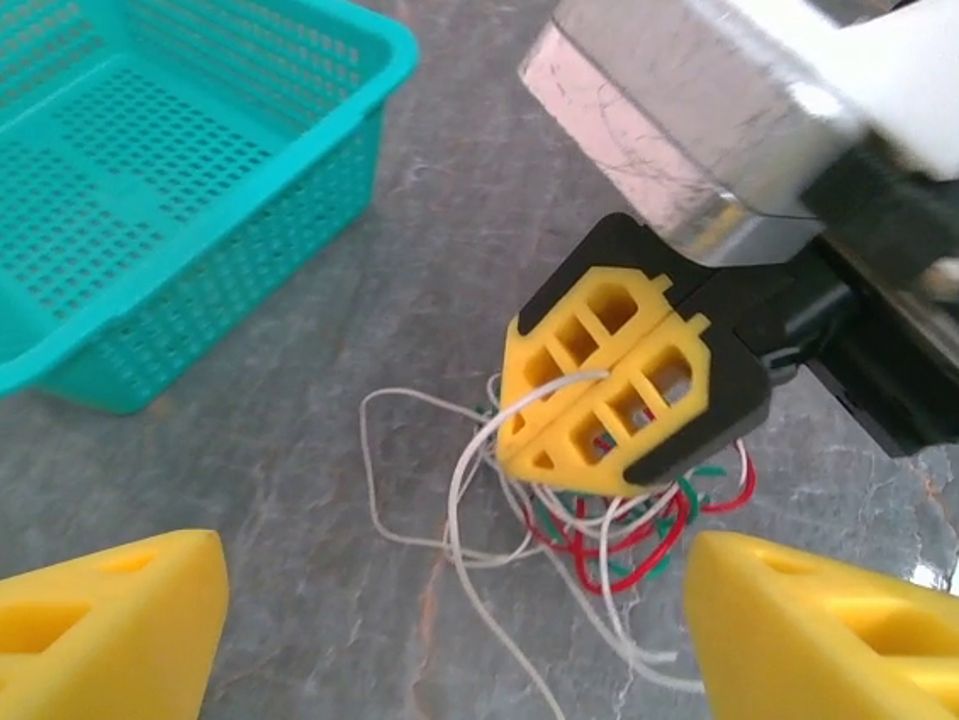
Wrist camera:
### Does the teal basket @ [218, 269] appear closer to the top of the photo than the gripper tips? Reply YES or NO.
YES.

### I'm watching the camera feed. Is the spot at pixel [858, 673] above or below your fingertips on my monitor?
In the image, the spot at pixel [858, 673] is below the fingertips.

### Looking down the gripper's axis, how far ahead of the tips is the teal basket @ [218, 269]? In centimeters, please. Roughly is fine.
Looking down the gripper's axis, the fingertips are behind the teal basket @ [218, 269] by 22 cm.

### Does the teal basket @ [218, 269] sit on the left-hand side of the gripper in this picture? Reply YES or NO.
YES

